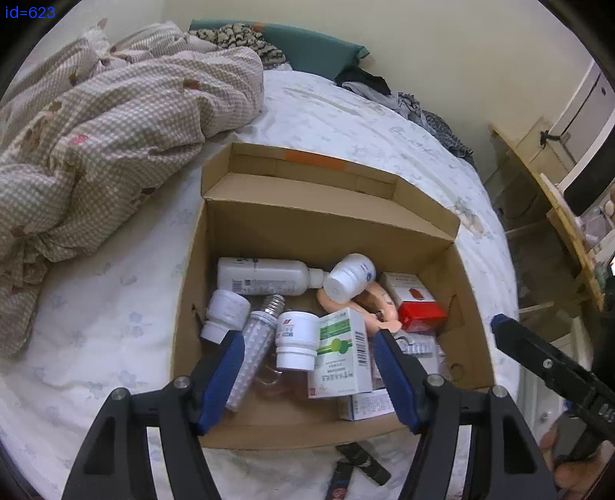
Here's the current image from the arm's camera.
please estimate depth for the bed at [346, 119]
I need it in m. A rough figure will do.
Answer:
It's roughly 0.56 m from the lens.
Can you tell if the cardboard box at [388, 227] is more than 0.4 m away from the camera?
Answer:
No
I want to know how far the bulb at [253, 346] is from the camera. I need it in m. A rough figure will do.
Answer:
I'd estimate 0.20 m.
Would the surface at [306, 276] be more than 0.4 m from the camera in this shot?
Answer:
No
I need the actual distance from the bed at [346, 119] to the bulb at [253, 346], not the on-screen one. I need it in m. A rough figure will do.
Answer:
Somewhere around 0.63 m.
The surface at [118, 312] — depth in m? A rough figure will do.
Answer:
Maybe 0.20 m.
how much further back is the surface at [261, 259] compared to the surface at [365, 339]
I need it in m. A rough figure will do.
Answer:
The surface at [261, 259] is farther by 0.04 m.
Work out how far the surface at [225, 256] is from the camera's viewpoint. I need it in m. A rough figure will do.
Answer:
0.24 m, roughly.
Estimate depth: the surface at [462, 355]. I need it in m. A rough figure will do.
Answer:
About 0.22 m from the camera.
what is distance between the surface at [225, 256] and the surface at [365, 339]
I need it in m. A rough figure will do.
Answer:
Approximately 0.16 m.
